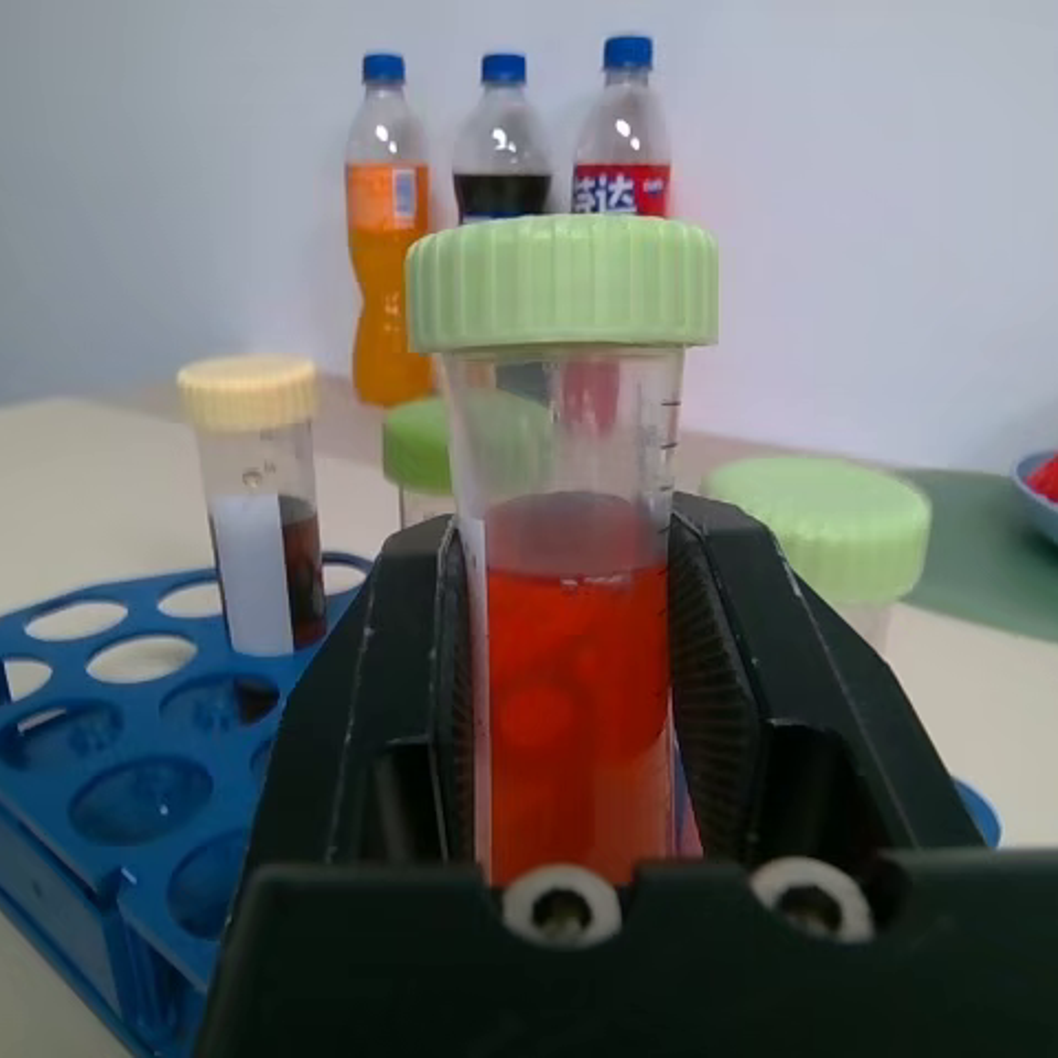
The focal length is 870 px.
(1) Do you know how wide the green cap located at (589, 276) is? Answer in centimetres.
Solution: 1.1
